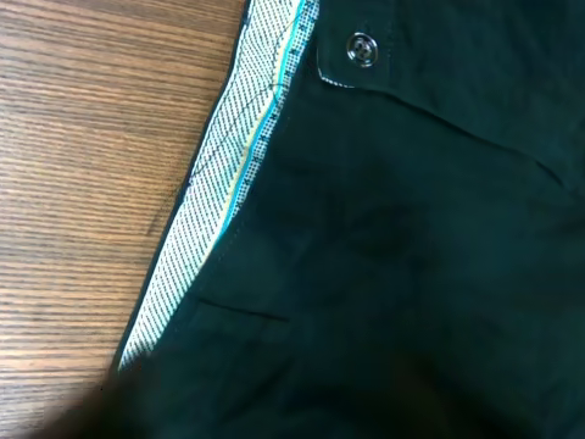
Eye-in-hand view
**Question:** Let me know the depth of the spot at pixel (273, 310). (Unit: inches)
**Answer:** around 7.0 inches

**Question:** Let me know how far beyond the spot at pixel (15, 231) the spot at pixel (347, 322) sits along the viewing direction. (Unit: inches)
**Answer:** around 2.0 inches

**Question:** What's the distance from my viewpoint to the metal button at (362, 49)? (Unit: inches)
**Answer:** around 6.8 inches

**Question:** Camera distance of the spot at pixel (73, 374)? (Unit: inches)
**Answer:** around 6.1 inches

**Question:** how about the spot at pixel (479, 44), is it farther than 3.5 inches from the camera
True or false?
**Answer:** true

**Question:** how far away is the metal button at (362, 49) from the spot at pixel (15, 231)
(Unit: inches)
**Answer:** around 6.2 inches

